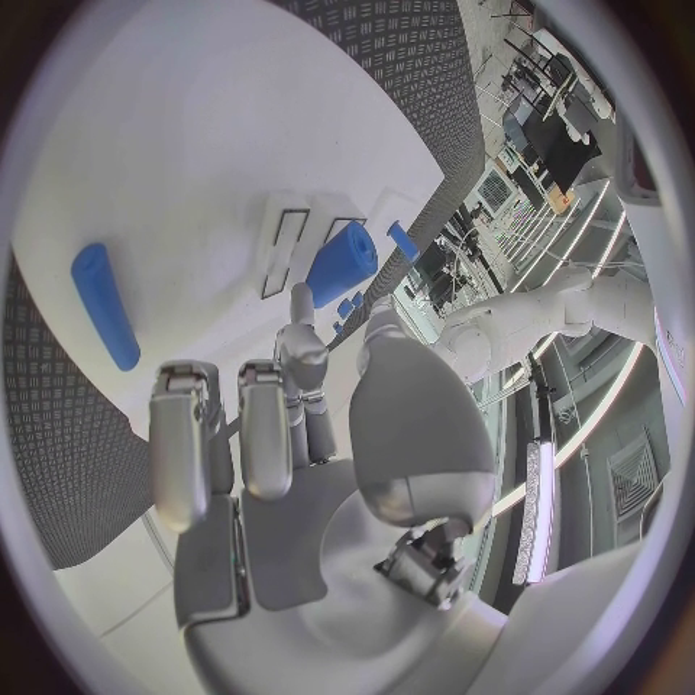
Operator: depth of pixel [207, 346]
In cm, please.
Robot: About 12.9 centimetres
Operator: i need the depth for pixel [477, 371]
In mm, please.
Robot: About 288 millimetres
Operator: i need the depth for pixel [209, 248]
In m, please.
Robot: About 0.078 metres
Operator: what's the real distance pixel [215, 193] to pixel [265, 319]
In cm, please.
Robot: About 11.1 centimetres
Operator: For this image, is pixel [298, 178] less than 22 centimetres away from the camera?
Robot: Yep
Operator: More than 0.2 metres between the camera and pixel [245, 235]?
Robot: Nope
